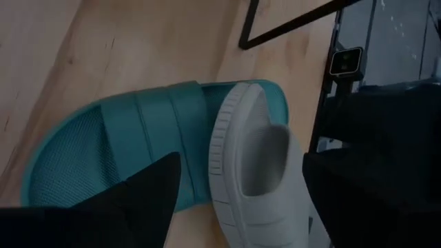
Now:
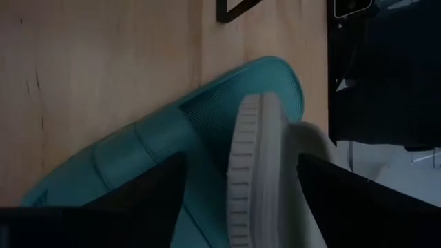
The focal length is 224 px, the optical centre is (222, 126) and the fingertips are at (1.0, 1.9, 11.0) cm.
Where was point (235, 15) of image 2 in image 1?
[252, 44]
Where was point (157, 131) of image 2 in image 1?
[181, 95]
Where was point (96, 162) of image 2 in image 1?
[136, 100]
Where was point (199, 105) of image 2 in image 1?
[210, 94]
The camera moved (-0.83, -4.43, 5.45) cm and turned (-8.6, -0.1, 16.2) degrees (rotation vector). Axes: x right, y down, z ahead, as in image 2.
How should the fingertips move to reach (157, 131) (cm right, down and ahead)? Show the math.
Same point in image 1: (181, 95)
Lens distortion: small
Without the rotation = (181, 95) rotated by (8.6, 0.1, -16.2) degrees = (168, 73)
Shift in y = 73 - 131 = -58 px
Pixels from centre = 73 - 126 = -53 px
Depth = (focal length × move down - pixels from centre × move ahead) / shift = (224 × (-4.43) - (-53) × 5.45) / (-58) = (-992.32 - (-288.85)) / (-58) = -703.47 / (-58) = 12.1 cm
Right of the camera = (x - centre x) × depth / focal length = (157 - 222) × 12.1 / 224 = -3.5 cm
Down from the camera = (y - centre y) × depth / focal length = (131 - 126) × 12.1 / 224 = 0.3 cm
From the fingertips = (right, down, depth) - fingertips = (-3.5, 0.3, 12.1) - (1.0, 1.9, 11.0) = (-4.5, -1.6, 1.1) cm
Would the fingertips close on that exact spot? no
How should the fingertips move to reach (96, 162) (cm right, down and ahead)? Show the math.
Same point in image 1: (136, 100)
Lens distortion: small
Without the rotation = (136, 100) rotated by (8.6, 0.1, -16.2) degrees = (126, 91)
Shift in y = 91 - 162 = -71 px
Pixels from centre = 91 - 126 = -35 px
Depth = (focal length × move down - pixels from centre × move ahead) / shift = (224 × (-4.43) - (-35) × 5.45) / (-71) = (-992.32 - (-190.75)) / (-71) = -801.57 / (-71) = 11.3 cm
Right of the camera = (x - centre x) × depth / focal length = (96 - 222) × 11.3 / 224 = -6.4 cm
Down from the camera = (y - centre y) × depth / focal length = (162 - 126) × 11.3 / 224 = 1.8 cm
From the fingertips = (right, down, depth) - fingertips = (-6.4, 1.8, 11.3) - (1.0, 1.9, 11.0) = (-7.4, -0.1, 0.3) cm
Would the fingertips close on that exact spot? no
